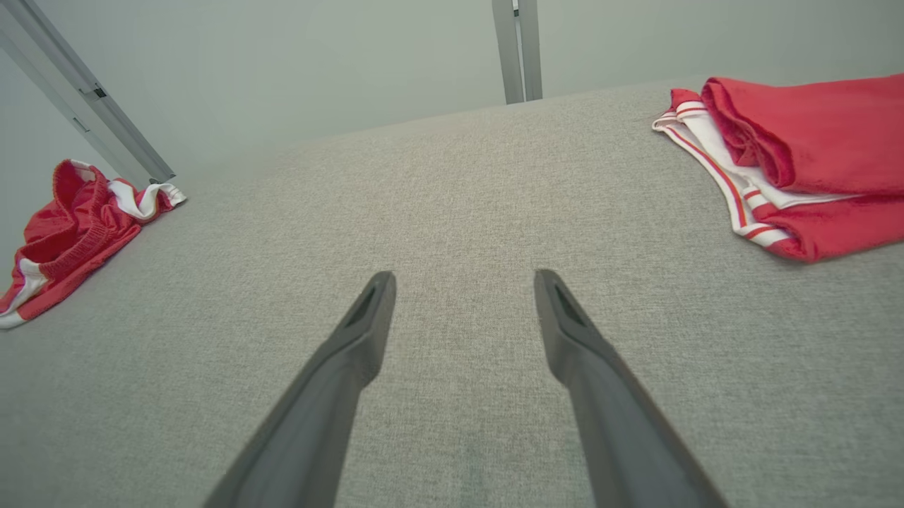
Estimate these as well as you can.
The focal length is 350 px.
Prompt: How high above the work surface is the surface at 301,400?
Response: 123 millimetres

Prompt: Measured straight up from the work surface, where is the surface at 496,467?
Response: 0 millimetres

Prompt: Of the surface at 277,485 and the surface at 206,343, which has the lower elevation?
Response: The surface at 206,343

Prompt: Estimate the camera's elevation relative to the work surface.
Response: 182 millimetres

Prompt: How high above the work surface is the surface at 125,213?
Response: 15 millimetres

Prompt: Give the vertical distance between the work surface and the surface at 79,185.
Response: 45 millimetres

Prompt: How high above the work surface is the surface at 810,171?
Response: 26 millimetres

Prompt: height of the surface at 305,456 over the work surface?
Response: 124 millimetres

